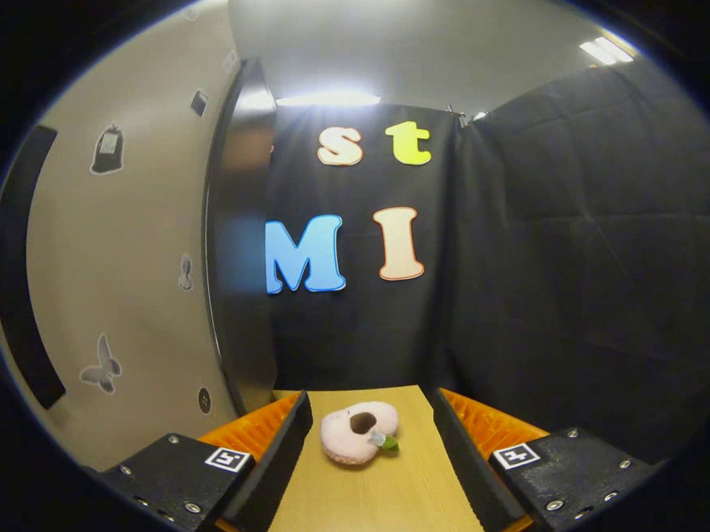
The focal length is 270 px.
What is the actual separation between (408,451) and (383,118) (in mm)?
1381

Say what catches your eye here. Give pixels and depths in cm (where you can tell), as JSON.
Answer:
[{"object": "pink plush toy", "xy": [360, 431], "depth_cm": 42.2}, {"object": "wooden worktop", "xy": [369, 507]}]

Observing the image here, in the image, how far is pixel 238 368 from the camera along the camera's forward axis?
0.37m

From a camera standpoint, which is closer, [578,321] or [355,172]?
[578,321]

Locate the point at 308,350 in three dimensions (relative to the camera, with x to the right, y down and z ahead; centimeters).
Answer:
(-16.7, 33.5, 85.9)

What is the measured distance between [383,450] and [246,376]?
1.171ft

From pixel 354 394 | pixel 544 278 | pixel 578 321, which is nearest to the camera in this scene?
pixel 578 321

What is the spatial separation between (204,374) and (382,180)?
3.013ft

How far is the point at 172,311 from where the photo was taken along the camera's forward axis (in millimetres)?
229

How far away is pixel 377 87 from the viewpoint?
192.8cm

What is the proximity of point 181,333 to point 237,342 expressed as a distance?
15.7 centimetres

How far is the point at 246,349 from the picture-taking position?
42.8cm

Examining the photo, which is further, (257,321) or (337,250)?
(337,250)

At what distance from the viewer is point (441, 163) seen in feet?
3.13

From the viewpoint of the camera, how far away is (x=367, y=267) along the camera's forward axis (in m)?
0.90

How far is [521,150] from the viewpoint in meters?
0.65

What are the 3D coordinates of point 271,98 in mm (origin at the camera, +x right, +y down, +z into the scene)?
(-227, -502, 519)

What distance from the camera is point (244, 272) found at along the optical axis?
0.47m
